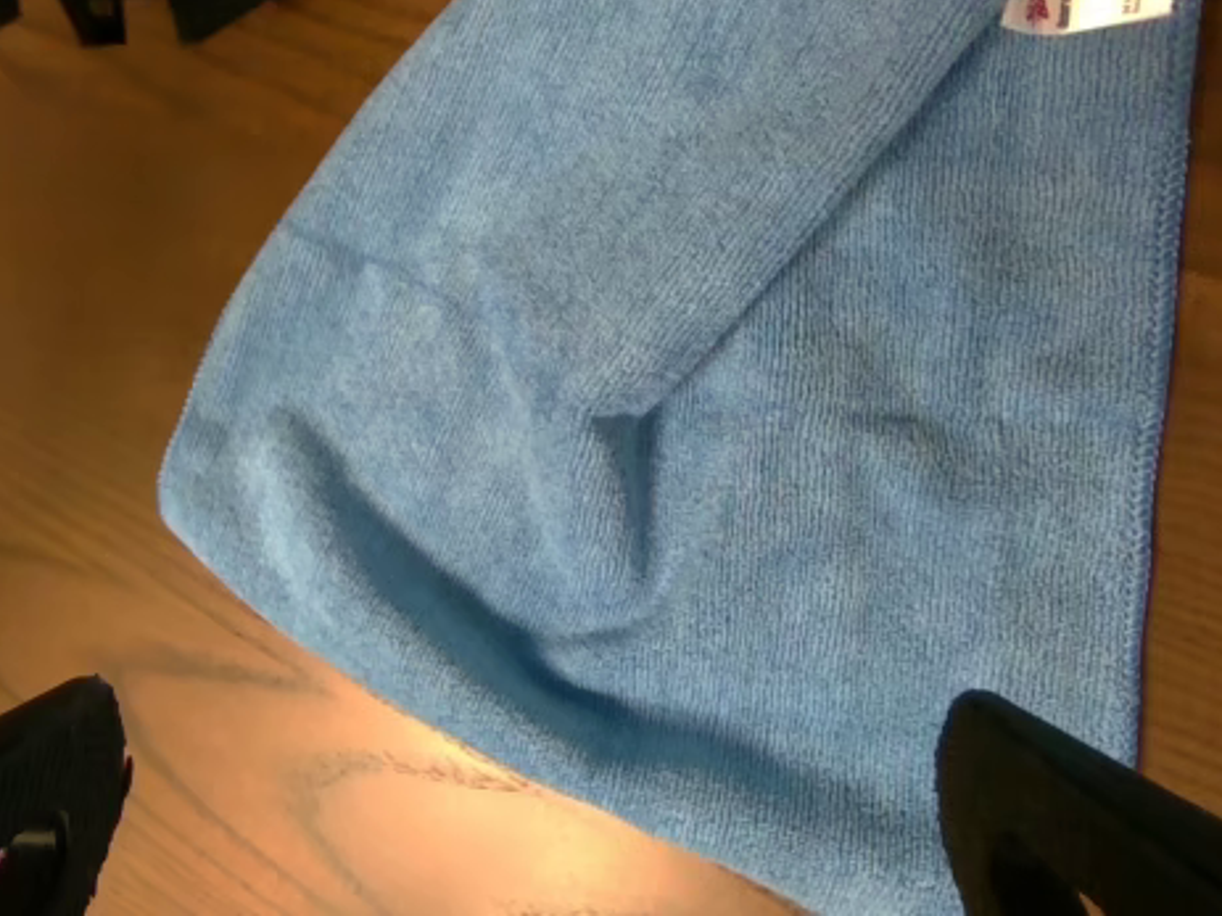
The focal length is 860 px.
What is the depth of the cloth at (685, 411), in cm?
25.0
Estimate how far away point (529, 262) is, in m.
0.262
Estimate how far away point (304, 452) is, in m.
0.291
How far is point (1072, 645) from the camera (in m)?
0.215
